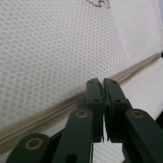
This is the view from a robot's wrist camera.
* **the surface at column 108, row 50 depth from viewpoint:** 18.2 cm
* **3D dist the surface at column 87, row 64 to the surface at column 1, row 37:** 8.1 cm
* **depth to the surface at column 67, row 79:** 13.0 cm
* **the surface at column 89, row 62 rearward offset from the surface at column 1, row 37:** 5.1 cm
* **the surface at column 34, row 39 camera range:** 12.4 cm
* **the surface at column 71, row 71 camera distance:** 13.6 cm
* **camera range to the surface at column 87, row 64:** 15.6 cm
